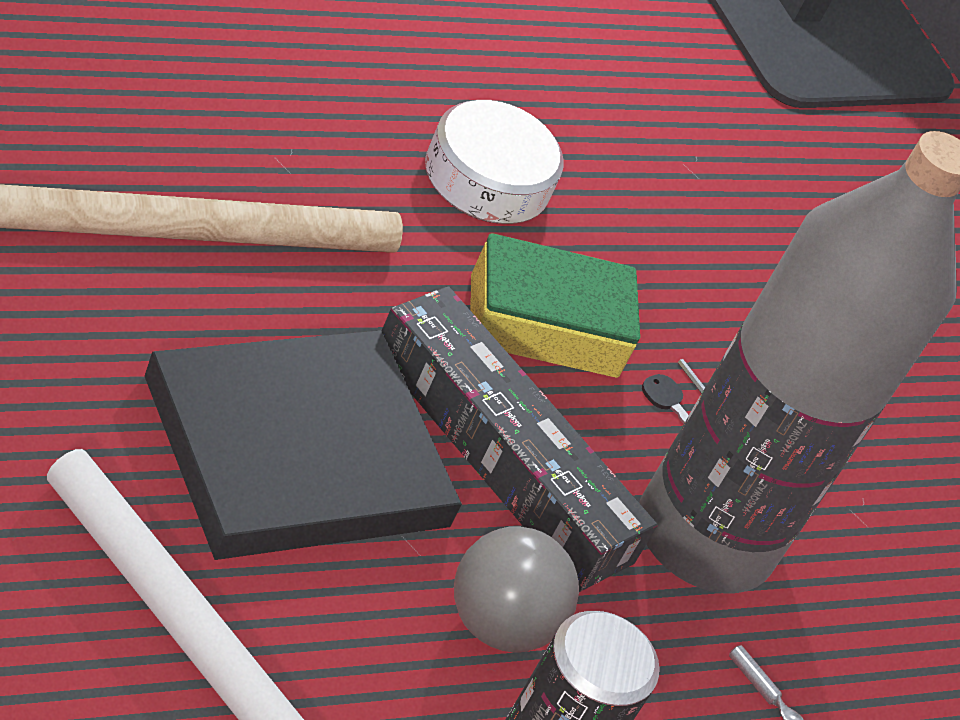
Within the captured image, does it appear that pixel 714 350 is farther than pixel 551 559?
Yes

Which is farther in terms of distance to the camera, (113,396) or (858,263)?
(113,396)

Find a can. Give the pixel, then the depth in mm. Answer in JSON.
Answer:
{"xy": [494, 162], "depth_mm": 1440}

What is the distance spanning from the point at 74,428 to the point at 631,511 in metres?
0.310

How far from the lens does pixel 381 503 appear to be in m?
1.240

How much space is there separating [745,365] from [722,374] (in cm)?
2.7

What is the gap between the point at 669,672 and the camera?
125.6 cm

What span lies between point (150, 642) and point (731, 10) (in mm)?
743

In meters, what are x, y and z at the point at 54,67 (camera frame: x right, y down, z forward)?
(-0.265, -0.182, 1.423)

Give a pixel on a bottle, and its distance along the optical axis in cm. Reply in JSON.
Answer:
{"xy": [808, 373], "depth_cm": 117.9}

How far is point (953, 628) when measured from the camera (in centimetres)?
134.6

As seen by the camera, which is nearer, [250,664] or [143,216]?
[250,664]

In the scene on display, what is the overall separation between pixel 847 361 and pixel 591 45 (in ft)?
1.679

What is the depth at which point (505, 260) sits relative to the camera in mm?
1378

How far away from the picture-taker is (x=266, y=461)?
1235 millimetres

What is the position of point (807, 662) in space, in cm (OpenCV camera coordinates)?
(18.5, 17.1, 129.2)

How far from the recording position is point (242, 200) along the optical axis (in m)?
1.397

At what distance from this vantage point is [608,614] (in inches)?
42.94

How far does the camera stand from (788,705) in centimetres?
126.7
